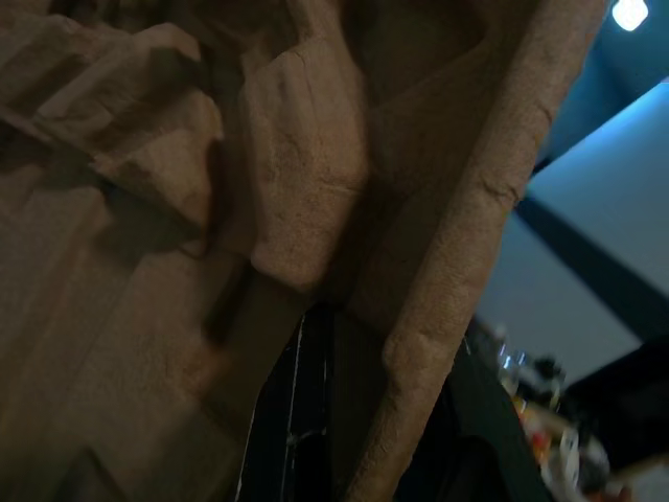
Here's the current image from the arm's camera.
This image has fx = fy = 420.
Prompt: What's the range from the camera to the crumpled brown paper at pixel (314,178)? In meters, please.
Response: 0.09 m

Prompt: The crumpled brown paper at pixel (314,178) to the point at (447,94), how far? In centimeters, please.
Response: 3 cm

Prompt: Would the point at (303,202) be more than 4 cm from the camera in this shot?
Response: yes

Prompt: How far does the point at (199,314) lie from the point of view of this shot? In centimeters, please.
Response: 11 cm

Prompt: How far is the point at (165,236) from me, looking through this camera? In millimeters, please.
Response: 120 mm

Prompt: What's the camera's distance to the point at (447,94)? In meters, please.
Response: 0.09 m

